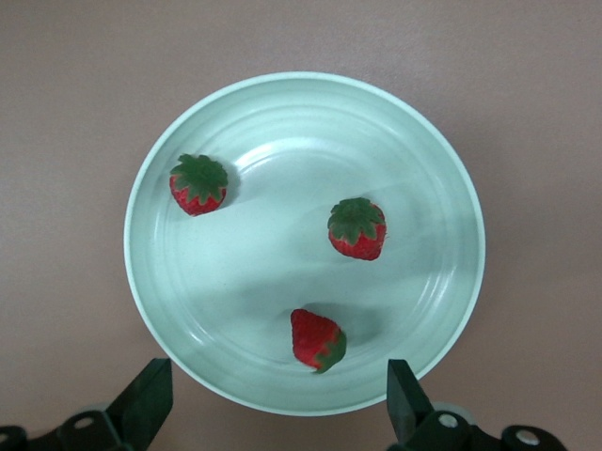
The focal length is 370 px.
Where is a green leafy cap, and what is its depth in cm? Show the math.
Pixel: (354, 216)
Opposite edges: (328, 228), (380, 213)
Apparent span = sqrt((380 - 328)**2 + (228 - 213)**2) = 54 px
Actual span ~ 3.0 cm
Depth = focal length * actual span / apparent span = 370 * 3.0 / 54 = 20.6 cm
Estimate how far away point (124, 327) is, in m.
0.245
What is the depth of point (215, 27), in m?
0.199
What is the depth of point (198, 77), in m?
0.205
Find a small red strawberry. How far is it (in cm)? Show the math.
Pixel: (199, 178)
Opposite edges: (196, 215), (199, 155)
Apparent span = sqrt((199 - 196)**2 + (215 - 155)**2) = 60 px
Actual span ~ 3.2 cm
Depth = focal length * actual span / apparent span = 370 * 3.2 / 60 = 19.7 cm
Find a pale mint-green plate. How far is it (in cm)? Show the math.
Pixel: (304, 141)
Opposite edges: (124, 243), (483, 243)
Apparent span = 483 - 124 = 359 px
Actual span ~ 19.5 cm
Depth = focal length * actual span / apparent span = 370 * 19.5 / 359 = 20.1 cm
